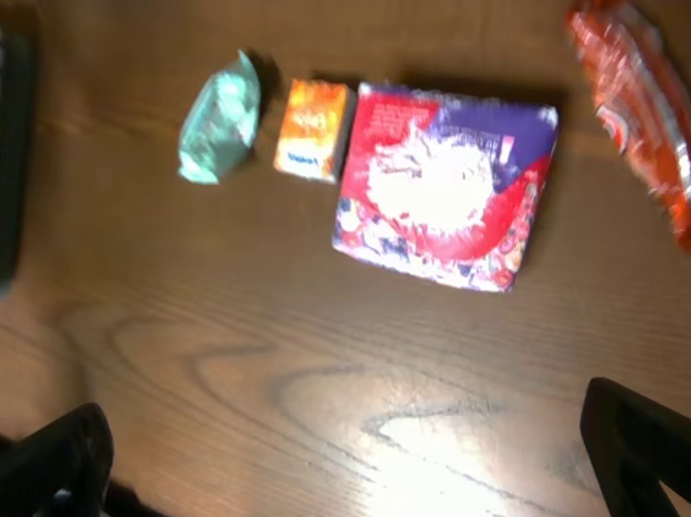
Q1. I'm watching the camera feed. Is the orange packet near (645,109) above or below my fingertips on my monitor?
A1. above

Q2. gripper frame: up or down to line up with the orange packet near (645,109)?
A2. up

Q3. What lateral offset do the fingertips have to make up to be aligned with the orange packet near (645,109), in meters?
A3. 0.193 meters right

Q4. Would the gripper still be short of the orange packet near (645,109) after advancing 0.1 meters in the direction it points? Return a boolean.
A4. true

